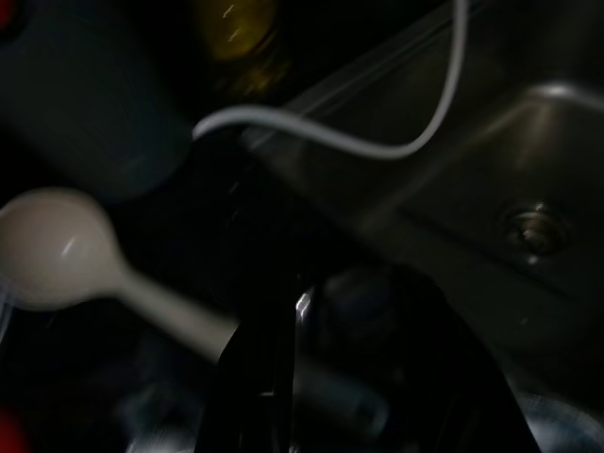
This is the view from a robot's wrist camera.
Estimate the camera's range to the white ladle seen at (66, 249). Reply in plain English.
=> I'd estimate 25.2 cm.
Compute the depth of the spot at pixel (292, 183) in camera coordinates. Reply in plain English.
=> I'd estimate 29.7 cm.
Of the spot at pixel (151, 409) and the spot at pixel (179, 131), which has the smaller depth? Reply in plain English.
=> The spot at pixel (151, 409) is closer.
